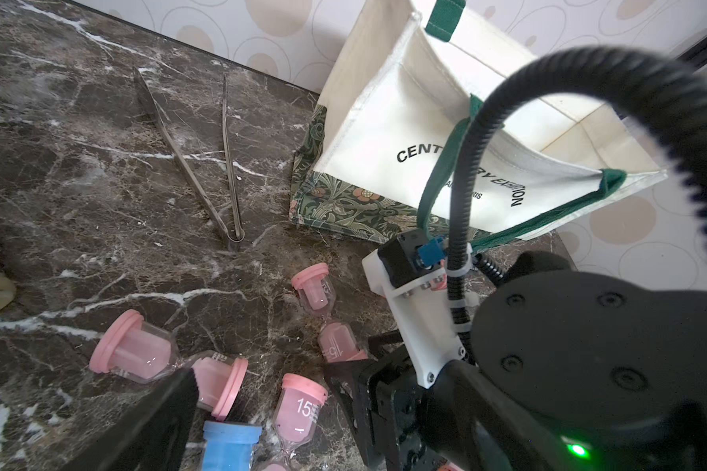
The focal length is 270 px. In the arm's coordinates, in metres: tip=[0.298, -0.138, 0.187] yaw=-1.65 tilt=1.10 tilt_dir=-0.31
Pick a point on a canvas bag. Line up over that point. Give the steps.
Canvas bag: pixel (412, 77)
Going straight down, the gripper lands at: (238, 404)
Error right in the picture ≈ 0.061 m
Error up in the picture ≈ 0.190 m
Picture right, in the arm's axes = (cos(yaw), sin(yaw)) = (cos(-1.65), sin(-1.65)) = (-0.079, -0.997)
Picture up, in the arm's axes = (-sin(yaw), cos(yaw)) = (0.997, -0.079)
Move = error right * picture right + error up * picture up = 0.061 * (-0.079, -0.997) + 0.190 * (0.997, -0.079) = (0.185, -0.076) m
Target = tip + move = (0.298, -0.138) + (0.185, -0.076) = (0.483, -0.214) m
Distance to move = sqrt(0.185^2 + (-0.076)^2) = 0.200 m
Lined up before moving (within 0.02 m)? 0.200 >= 0.02, so no
